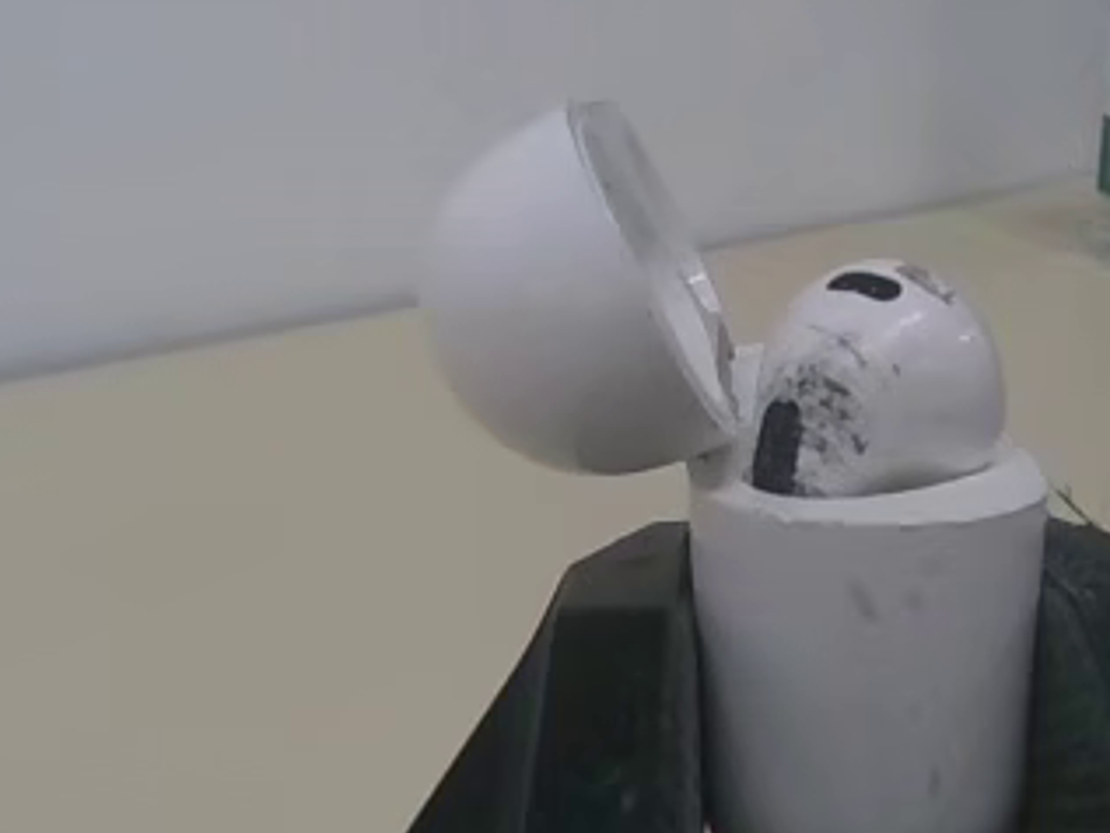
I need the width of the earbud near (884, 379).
1.3 cm.

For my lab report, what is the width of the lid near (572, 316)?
1.6 cm.

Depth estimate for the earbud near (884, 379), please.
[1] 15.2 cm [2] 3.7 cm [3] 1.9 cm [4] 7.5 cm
4

